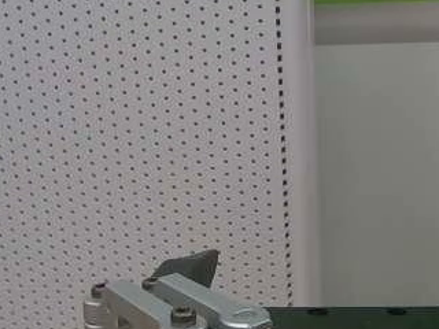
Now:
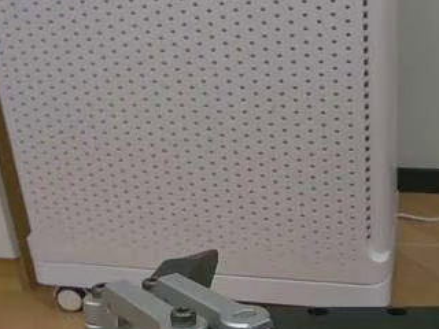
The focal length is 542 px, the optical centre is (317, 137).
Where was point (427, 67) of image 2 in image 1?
[347, 221]
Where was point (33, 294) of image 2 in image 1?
out of view
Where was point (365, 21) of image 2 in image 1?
[286, 251]
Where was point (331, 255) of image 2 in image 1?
out of view
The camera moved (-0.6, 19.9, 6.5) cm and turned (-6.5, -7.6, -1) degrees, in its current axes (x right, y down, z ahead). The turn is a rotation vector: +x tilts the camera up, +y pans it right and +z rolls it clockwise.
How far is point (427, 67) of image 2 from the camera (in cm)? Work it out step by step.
In image 1: (347, 221)
Lens distortion: small
Without the rotation = (347, 221) rotated by (6.5, 7.6, 1) degrees = (418, 161)
Shift in y = 161 - 67 = 94 px
Pixels from centre = 161 - 137 = 24 px
Depth = (focal length · move down - pixels from centre · move ahead) / shift = (542 · 19.9 - 24 · 6.5) / 94 = (10785.8 - 156) / 94 = 10629.8 / 94 = 113.1 cm
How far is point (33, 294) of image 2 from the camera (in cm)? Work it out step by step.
In image 1: out of view, so can't triangulate
Depth ≈ 91.8 cm
